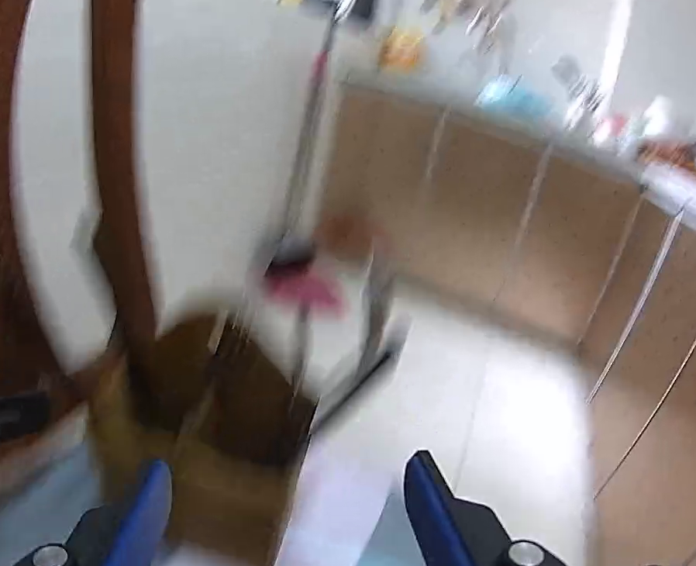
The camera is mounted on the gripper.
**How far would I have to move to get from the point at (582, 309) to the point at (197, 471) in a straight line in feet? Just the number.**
5.5

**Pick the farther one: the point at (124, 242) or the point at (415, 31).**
point at (415, 31)

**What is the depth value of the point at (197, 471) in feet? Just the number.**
0.9

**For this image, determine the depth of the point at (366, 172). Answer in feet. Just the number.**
5.9

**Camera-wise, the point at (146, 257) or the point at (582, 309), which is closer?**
point at (146, 257)

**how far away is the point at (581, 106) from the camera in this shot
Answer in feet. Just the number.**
5.2

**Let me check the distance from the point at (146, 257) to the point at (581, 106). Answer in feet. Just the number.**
5.7

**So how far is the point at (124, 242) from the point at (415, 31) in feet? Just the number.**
6.5

